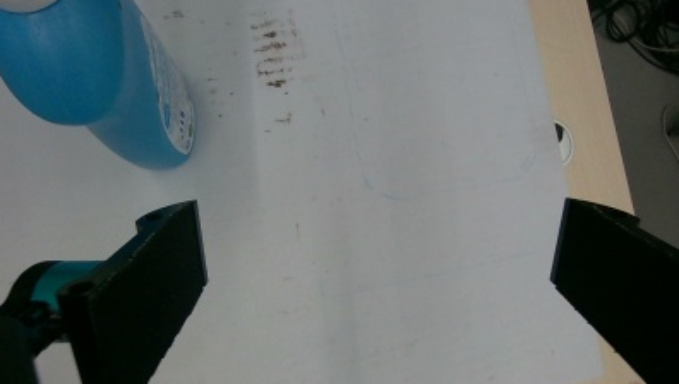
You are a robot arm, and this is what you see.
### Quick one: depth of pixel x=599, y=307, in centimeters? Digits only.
8.2

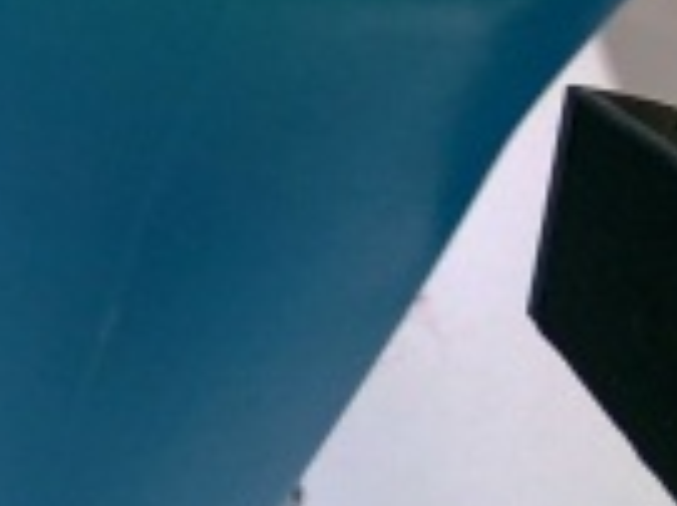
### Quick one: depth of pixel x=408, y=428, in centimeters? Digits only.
21.6

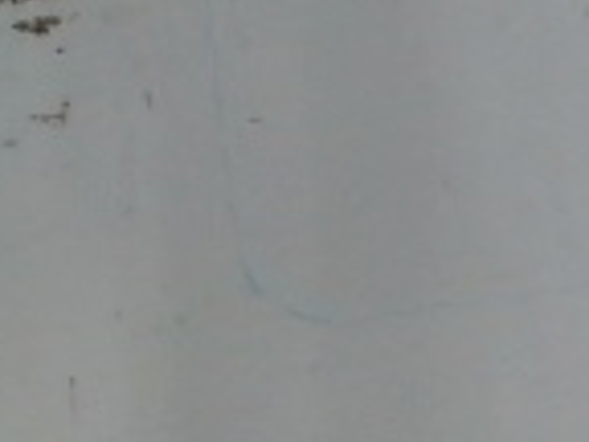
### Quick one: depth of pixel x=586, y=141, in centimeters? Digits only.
36.4

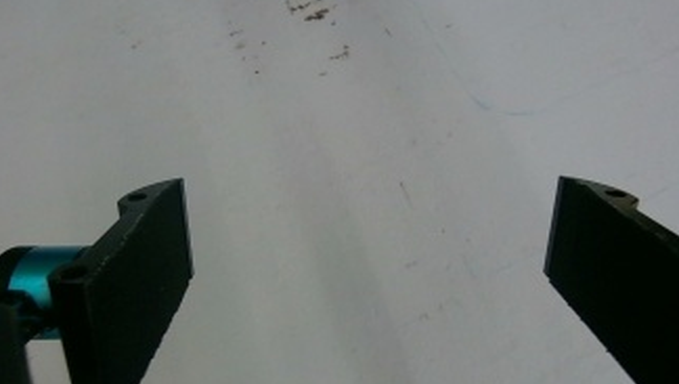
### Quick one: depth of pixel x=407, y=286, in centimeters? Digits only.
25.2

